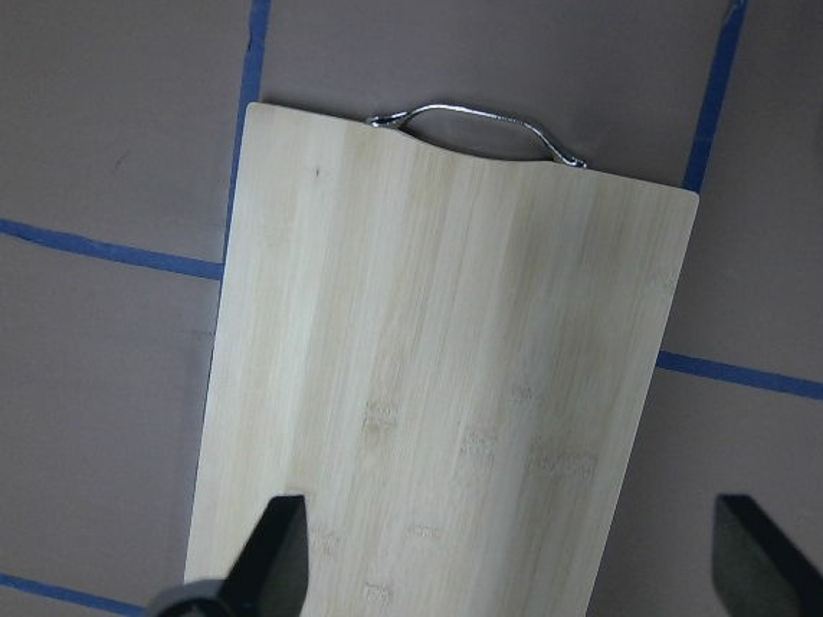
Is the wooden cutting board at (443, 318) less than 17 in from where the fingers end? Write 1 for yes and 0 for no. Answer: 1
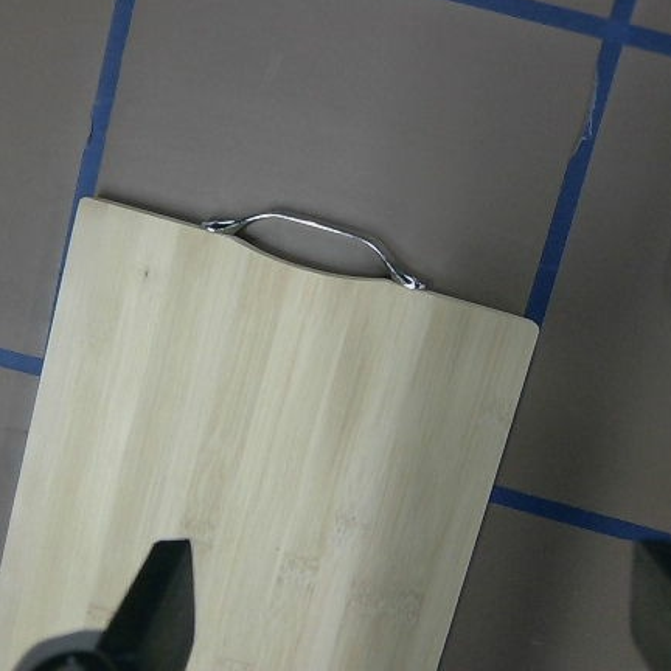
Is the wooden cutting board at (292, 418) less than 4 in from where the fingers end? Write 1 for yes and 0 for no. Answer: 0
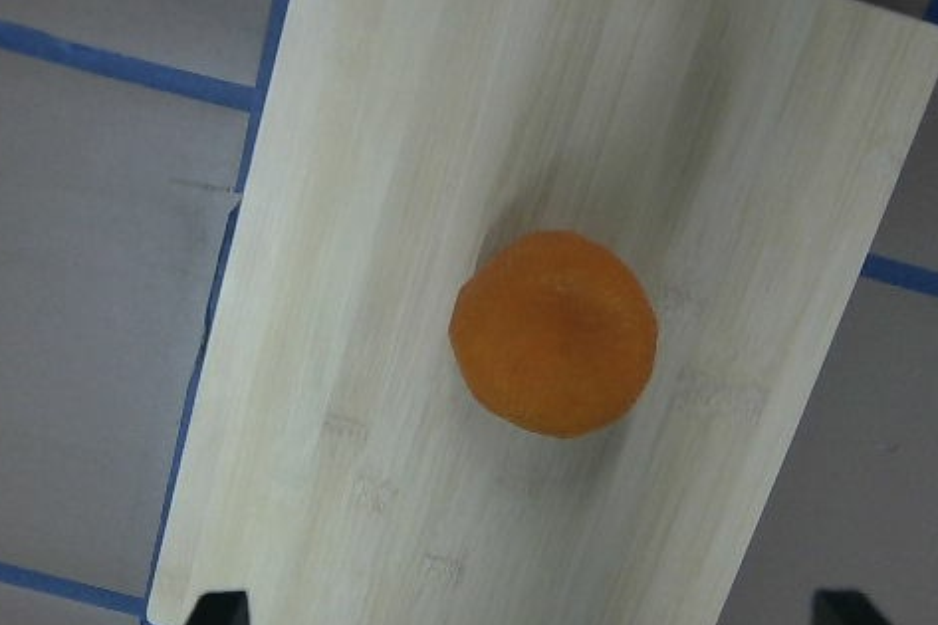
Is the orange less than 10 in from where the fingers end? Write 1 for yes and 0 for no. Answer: 1
